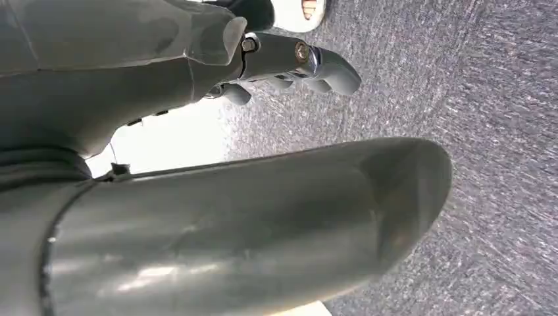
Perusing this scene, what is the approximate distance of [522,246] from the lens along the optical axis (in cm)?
52.1

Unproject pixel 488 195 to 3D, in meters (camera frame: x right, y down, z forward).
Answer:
(0.400, 0.070, 0.545)

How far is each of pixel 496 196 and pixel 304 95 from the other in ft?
1.867

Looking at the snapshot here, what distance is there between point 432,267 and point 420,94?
1.372ft

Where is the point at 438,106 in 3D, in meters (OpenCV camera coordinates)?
(0.321, -0.109, 0.582)

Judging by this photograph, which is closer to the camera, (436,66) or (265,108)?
(436,66)

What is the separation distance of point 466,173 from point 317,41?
0.515 m

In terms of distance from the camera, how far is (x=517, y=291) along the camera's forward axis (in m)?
0.547

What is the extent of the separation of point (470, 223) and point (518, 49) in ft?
1.123

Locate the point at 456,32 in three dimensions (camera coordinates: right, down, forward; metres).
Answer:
(0.324, -0.238, 0.522)

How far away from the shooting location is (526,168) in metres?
0.487

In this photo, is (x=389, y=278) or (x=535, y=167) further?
(x=389, y=278)

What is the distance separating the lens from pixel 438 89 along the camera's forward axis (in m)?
0.573

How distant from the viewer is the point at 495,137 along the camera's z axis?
1.681ft

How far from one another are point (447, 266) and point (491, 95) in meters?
0.395

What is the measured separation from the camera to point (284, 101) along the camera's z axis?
3.227 ft

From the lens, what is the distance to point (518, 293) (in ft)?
1.794

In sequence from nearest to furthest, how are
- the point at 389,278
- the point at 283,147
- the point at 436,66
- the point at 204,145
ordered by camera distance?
the point at 436,66
the point at 389,278
the point at 283,147
the point at 204,145

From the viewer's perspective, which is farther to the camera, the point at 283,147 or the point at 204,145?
the point at 204,145

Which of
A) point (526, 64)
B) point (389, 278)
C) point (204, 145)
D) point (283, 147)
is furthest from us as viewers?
point (204, 145)

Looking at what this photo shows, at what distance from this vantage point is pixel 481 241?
57.7cm

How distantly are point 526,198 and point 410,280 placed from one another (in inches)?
14.39

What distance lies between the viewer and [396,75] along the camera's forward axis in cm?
64.0
